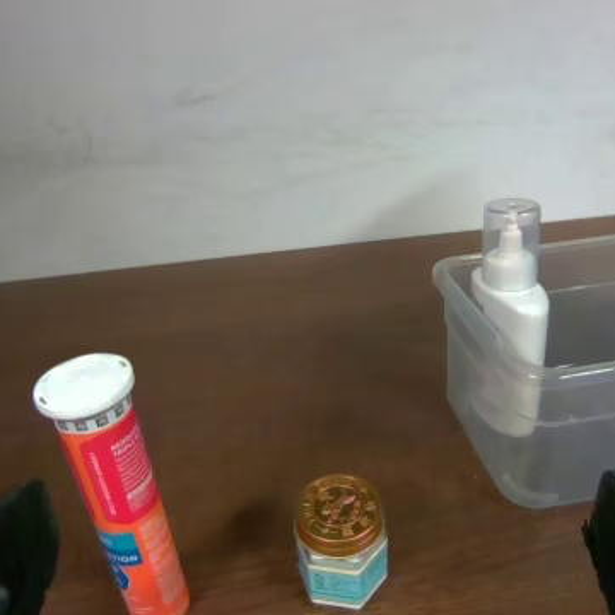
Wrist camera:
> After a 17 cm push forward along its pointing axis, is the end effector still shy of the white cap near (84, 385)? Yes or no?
No.
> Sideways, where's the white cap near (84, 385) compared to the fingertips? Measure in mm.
86 mm left.
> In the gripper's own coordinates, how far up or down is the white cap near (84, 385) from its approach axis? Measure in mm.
39 mm down.
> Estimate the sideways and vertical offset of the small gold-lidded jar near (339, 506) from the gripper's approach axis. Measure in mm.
6 mm right, then 115 mm down.
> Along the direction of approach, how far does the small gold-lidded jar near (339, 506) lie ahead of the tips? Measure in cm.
11.2 cm.
